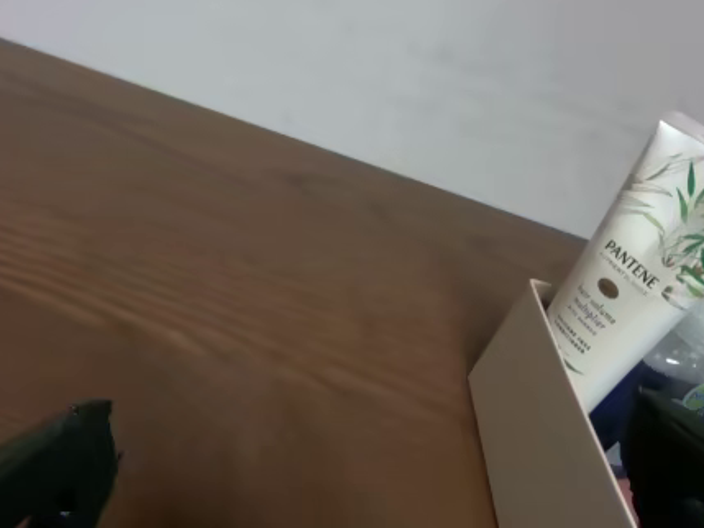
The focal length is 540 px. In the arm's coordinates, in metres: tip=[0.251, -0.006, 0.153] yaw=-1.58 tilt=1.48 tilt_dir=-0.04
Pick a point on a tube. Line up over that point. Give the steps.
Tube: pixel (650, 258)
Where the gripper would land: below the image
Gap right in the image ≈ 0.154 m
Gap up in the image ≈ 0.147 m
Image right, in the arm's axes = (cos(yaw), sin(yaw)) = (cos(-1.58), sin(-1.58)) = (-0.009, -1.000)
Image up, in the arm's axes = (-sin(yaw), cos(yaw)) = (1.000, -0.009)
Move = gap right × image right + gap up × image up = 0.154 × (-0.009, -1.000) + 0.147 × (1.000, -0.009) = (0.146, -0.155) m
Goal = tip + move = (0.251, -0.006) + (0.146, -0.155) = (0.397, -0.161) m
Distance to move = √(0.146² + (-0.155)²) = 0.213 m
Lined up before the move (within 0.02 m)? 0.213 ≥ 0.02, so no
